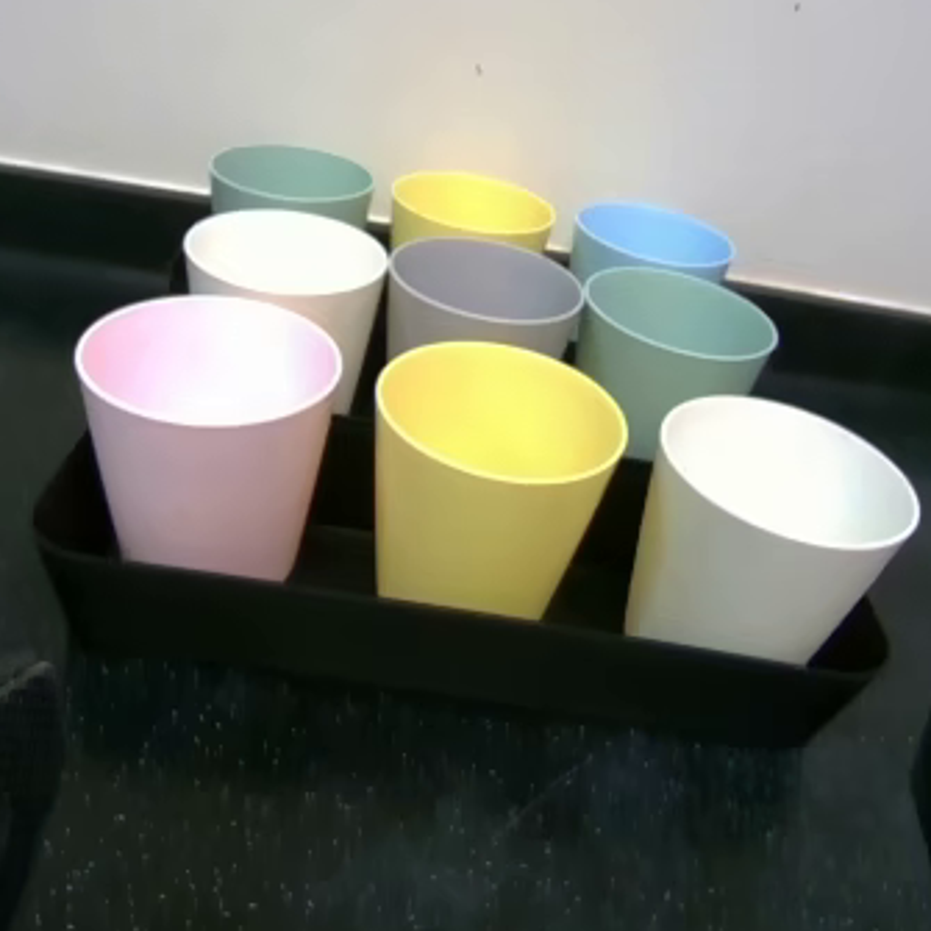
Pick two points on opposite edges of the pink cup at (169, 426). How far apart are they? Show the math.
Physical size ≈ 7.1 cm
Endpoints: (86, 414), (322, 450)
Apparent size = √((322 − 86)² + (450 − 414)²) = 239 px
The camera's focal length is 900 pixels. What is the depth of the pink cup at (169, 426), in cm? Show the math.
Distance = focal length × physical size / apparent size = 900 × 7.1 / 239 = 26.7 cm
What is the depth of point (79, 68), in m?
0.481
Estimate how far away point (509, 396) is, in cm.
31.7
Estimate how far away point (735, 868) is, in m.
0.260
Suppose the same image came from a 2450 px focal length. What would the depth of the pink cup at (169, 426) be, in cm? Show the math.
Distance = focal length × physical size / apparent size = 2450 × 7.1 / 239 = 72.8 cm
